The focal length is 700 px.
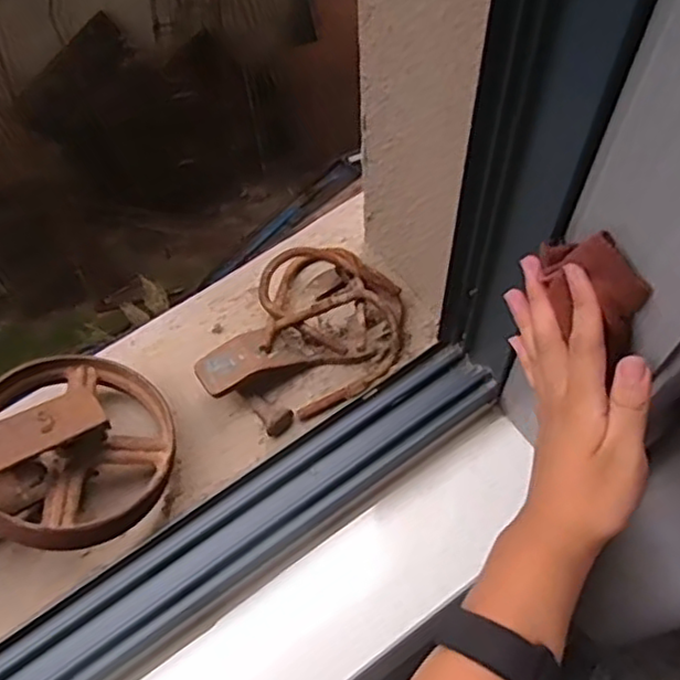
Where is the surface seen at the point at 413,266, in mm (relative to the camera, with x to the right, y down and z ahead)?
(74, -73, 706)

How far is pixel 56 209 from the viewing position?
2.225m

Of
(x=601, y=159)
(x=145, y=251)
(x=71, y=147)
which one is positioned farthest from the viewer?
(x=145, y=251)

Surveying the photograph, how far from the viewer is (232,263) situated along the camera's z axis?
252.9 cm

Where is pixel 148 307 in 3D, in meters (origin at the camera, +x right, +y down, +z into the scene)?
(-0.629, -0.106, 2.305)

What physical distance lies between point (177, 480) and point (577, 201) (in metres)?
0.438

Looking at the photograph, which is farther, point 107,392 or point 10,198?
point 10,198

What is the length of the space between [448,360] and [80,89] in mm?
1796

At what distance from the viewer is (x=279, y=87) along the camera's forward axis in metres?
2.381

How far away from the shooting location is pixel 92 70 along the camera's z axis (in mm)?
2050

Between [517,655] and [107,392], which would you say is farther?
[107,392]

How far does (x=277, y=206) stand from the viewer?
2.567 meters

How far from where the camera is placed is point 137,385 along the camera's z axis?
2.183 feet

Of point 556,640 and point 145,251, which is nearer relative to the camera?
point 556,640

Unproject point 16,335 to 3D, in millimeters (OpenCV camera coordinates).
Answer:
(-1084, -16, 2344)

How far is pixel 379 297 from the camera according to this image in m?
0.698

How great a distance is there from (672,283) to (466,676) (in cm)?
22.9

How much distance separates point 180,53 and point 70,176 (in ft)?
1.676

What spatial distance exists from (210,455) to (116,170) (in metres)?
1.807

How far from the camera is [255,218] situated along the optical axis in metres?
2.556

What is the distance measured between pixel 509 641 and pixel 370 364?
0.358 m

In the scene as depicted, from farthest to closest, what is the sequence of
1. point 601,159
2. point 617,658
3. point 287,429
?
1. point 617,658
2. point 287,429
3. point 601,159

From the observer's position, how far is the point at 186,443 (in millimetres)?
672
